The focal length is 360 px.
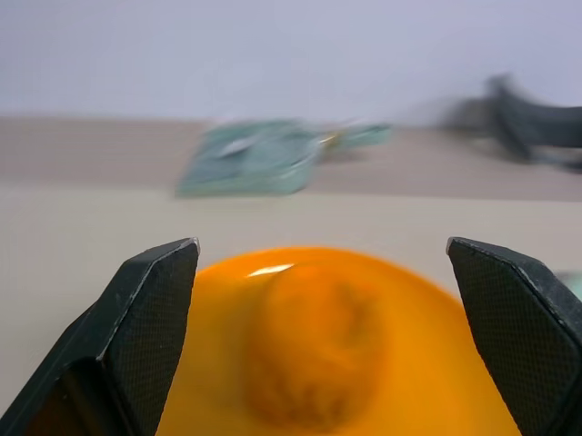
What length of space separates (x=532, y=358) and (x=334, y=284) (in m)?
0.11

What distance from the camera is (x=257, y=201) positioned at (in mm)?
315

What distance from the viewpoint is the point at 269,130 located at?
1.416ft

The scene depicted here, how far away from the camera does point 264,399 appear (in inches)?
6.01

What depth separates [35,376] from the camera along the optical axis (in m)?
0.06

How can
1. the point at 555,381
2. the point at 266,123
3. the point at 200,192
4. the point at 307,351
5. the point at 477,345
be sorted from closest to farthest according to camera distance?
the point at 555,381 < the point at 477,345 < the point at 307,351 < the point at 200,192 < the point at 266,123

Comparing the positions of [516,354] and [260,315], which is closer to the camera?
[516,354]

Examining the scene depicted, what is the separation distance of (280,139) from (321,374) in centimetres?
30.6

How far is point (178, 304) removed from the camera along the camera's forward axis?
0.09 m

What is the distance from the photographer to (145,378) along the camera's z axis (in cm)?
6.6

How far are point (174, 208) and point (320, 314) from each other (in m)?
0.19

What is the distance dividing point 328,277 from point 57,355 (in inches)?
5.17

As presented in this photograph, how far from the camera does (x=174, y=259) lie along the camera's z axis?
0.272 feet

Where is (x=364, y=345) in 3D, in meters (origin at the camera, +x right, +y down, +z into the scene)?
(0.031, 0.053, 0.151)

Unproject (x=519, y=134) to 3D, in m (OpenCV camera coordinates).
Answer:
(0.246, -0.092, 0.383)

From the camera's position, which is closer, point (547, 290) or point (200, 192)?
point (547, 290)

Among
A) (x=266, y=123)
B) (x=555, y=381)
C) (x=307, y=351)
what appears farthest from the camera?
(x=266, y=123)

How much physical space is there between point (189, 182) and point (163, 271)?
0.28 metres

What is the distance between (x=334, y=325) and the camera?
152 millimetres

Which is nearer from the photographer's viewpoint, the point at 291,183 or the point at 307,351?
the point at 307,351

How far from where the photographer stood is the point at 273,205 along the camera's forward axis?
0.31m

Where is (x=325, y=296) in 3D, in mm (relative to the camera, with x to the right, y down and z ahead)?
(15, 35, 162)

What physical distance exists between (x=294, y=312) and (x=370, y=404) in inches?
2.20
